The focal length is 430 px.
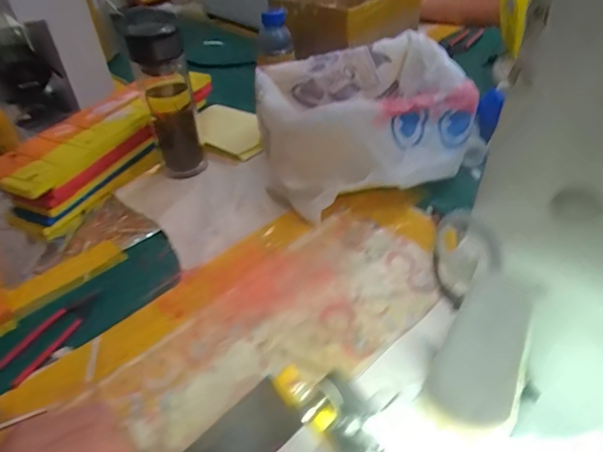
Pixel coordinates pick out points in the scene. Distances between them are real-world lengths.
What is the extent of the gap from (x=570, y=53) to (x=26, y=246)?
59.2 centimetres

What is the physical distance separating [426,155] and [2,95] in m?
0.73

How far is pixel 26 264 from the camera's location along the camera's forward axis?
527 mm

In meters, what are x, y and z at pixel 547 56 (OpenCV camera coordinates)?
(0.094, -0.065, 0.165)

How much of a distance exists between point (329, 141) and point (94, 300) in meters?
0.31

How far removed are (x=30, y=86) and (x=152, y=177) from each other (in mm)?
313

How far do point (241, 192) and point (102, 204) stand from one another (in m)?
0.20

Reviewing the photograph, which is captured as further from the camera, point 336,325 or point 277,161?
point 277,161

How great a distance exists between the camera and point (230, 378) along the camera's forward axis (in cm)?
38.9

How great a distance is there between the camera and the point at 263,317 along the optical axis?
438mm

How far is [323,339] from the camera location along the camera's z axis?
413 millimetres

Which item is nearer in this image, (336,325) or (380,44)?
(336,325)

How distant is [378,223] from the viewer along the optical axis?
1.771ft

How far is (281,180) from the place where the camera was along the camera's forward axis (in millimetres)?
529

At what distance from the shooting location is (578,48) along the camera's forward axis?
0.16m

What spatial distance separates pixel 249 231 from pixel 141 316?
0.534ft

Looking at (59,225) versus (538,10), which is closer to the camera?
(538,10)

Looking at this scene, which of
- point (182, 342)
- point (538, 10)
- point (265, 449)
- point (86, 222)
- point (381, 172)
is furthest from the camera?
point (86, 222)

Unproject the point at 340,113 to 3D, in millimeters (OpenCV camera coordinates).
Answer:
(43, -122, 470)

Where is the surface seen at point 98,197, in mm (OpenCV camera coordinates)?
(-286, -40, 612)

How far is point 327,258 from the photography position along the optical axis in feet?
1.64

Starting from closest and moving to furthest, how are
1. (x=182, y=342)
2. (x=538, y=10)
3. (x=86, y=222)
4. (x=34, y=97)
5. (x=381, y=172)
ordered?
1. (x=538, y=10)
2. (x=182, y=342)
3. (x=381, y=172)
4. (x=86, y=222)
5. (x=34, y=97)

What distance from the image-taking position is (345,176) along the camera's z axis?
510 mm
